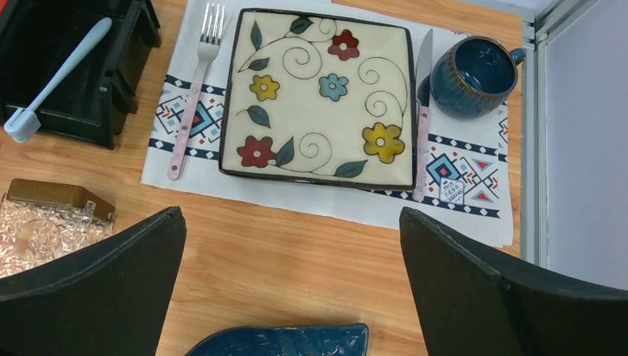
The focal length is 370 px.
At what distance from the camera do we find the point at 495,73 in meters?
0.428

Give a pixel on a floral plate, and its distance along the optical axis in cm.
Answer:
[320, 98], 42.8 cm

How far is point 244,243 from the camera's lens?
1.246 feet

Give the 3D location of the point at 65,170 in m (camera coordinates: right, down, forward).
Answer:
(-0.261, -0.008, 0.373)

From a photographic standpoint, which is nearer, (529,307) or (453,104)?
(529,307)

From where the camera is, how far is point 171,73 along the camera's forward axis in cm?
41.4

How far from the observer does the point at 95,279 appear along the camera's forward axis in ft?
0.268

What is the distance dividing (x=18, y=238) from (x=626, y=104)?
0.598 m

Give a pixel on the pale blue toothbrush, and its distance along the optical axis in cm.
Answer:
[81, 53], 38.3 cm

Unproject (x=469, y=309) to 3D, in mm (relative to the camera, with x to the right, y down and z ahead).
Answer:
(39, 33, 95)

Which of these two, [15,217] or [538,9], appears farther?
[538,9]

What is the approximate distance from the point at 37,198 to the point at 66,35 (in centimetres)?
22.8

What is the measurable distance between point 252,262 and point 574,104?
0.440 meters

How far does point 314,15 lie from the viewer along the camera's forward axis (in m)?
0.451

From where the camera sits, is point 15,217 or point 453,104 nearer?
point 15,217

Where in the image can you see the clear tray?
(43,228)

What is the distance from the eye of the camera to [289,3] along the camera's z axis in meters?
0.469

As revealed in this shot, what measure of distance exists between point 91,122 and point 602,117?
0.550 m

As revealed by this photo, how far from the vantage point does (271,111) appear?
1.355 ft

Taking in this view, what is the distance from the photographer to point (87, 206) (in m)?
0.304
